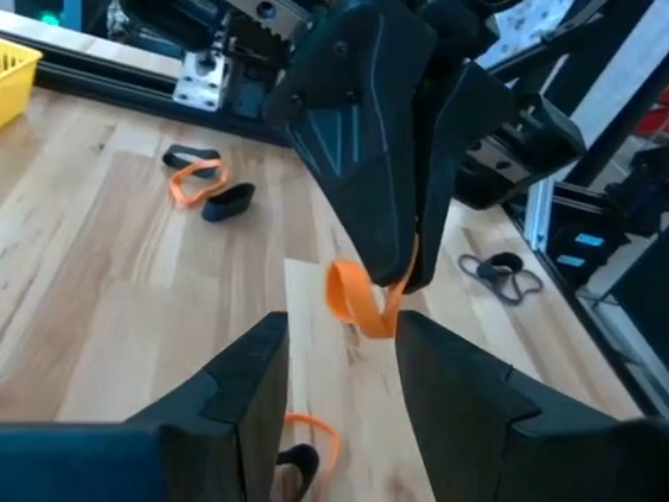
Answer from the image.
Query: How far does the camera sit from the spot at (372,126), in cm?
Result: Around 13.3 centimeters.
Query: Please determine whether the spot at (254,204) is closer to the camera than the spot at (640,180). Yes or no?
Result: yes
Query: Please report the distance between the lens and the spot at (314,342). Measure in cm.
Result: Roughly 33.2 centimeters from the viewpoint.
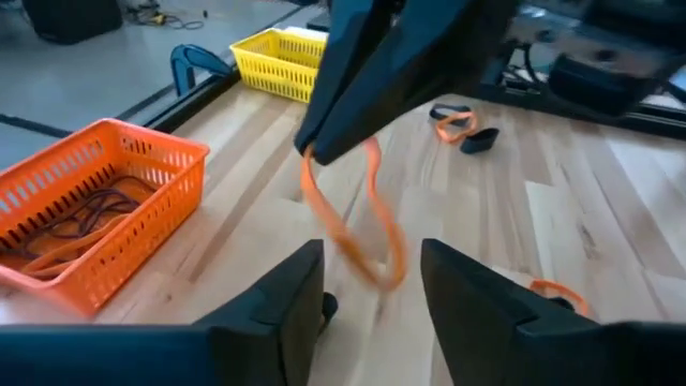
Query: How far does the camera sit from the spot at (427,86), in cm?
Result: Around 13.0 centimeters.
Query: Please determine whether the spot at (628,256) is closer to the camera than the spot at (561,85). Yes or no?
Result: no
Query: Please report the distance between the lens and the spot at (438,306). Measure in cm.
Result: Roughly 9.0 centimeters from the viewpoint.
